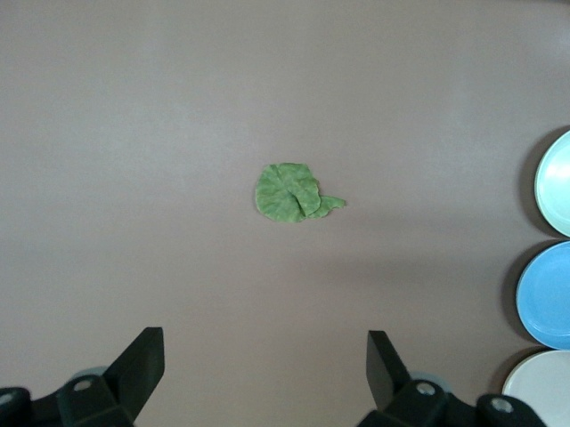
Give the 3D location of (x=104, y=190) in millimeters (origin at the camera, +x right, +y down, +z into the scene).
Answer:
(-318, -46, 596)

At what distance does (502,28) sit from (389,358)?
0.654 m

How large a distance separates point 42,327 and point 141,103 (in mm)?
445

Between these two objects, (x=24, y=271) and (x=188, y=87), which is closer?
(x=188, y=87)

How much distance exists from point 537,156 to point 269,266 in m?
0.503

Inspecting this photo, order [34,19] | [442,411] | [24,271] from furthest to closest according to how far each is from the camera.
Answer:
[24,271]
[34,19]
[442,411]

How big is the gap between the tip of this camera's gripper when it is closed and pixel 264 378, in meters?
0.531

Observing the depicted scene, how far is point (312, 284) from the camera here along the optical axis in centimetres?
61.7

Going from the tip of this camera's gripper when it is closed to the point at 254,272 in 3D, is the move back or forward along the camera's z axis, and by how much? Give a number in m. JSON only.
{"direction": "forward", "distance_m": 0.450}

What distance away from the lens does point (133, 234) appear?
0.605 meters

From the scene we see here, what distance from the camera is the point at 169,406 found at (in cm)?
64.5

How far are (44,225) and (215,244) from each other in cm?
30.2

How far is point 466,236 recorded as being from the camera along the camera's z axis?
60.7cm

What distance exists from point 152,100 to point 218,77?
118mm

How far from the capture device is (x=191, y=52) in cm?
56.9

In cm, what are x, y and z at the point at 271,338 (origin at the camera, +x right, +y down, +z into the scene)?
(-3.0, 22.1, 62.9)

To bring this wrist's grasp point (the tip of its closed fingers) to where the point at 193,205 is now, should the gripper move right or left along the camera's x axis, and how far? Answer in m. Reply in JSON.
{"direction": "left", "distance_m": 0.153}

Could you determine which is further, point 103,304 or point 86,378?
point 103,304

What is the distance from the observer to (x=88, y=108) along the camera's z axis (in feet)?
1.899

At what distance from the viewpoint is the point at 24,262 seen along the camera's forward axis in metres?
0.611

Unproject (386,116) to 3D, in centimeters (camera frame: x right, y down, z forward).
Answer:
(16.6, -17.0, 58.2)

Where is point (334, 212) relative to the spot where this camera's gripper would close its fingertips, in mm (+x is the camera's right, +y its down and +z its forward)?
(91, -71, 437)

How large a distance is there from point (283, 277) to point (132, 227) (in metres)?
0.281

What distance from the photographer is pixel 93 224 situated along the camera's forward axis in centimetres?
60.3

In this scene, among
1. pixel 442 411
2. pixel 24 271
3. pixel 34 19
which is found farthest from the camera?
pixel 24 271

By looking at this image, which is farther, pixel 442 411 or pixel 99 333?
pixel 99 333

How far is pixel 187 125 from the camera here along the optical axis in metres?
0.583
